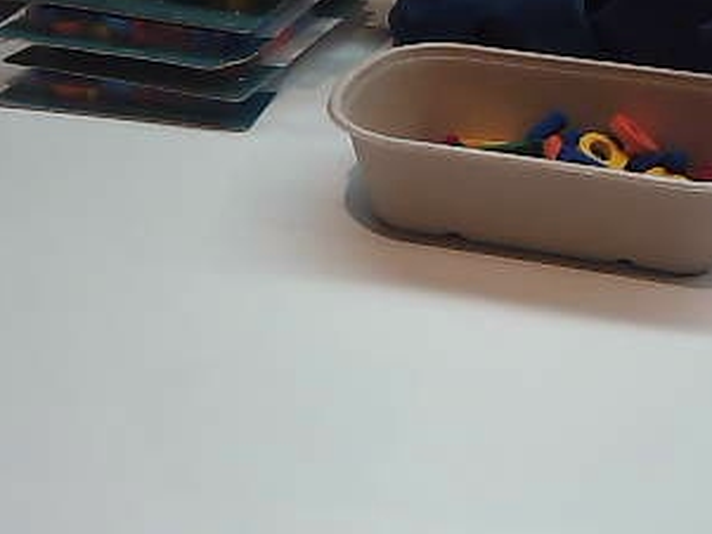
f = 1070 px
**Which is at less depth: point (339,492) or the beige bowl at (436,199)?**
Of the two, point (339,492) and the beige bowl at (436,199), the one nearest the camera is point (339,492).

